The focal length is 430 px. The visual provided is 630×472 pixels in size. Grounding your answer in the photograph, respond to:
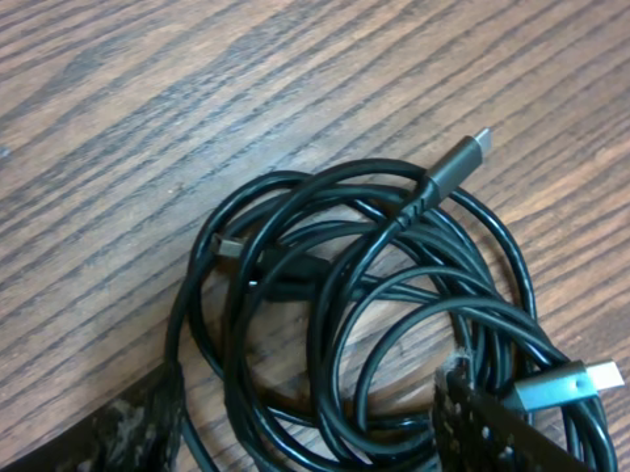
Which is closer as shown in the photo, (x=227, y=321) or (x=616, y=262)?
(x=227, y=321)

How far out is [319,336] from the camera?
0.130m

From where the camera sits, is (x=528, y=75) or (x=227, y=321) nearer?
(x=227, y=321)

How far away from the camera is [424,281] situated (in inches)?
5.96

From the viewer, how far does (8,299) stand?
13.3 centimetres

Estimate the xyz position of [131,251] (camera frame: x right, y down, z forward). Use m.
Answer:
(-0.060, 0.005, 0.139)

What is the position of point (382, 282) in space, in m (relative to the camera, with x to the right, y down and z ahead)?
(0.022, 0.015, 0.139)

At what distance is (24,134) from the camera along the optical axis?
0.451ft

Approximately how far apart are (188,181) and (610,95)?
0.553 ft

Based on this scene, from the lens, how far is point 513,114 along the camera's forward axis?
0.163 meters

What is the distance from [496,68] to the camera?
0.536ft

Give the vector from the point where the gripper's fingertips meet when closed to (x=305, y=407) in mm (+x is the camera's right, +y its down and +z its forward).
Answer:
(-3, 24, 48)

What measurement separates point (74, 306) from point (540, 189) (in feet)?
0.558

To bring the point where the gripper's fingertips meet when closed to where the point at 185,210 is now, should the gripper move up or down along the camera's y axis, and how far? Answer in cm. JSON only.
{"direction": "up", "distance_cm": 4.2}

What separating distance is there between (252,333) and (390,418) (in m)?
0.055

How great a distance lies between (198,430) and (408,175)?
11.0cm

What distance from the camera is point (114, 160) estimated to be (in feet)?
0.462

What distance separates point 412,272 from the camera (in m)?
0.141

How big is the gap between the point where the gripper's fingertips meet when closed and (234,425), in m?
0.051

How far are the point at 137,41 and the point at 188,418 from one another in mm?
127

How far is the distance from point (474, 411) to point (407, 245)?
78 millimetres

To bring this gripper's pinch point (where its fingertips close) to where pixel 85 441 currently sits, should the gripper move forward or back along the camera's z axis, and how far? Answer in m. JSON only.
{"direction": "back", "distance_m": 0.035}

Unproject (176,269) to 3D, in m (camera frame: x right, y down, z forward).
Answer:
(-0.046, 0.011, 0.141)

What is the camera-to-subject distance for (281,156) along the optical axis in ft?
0.488
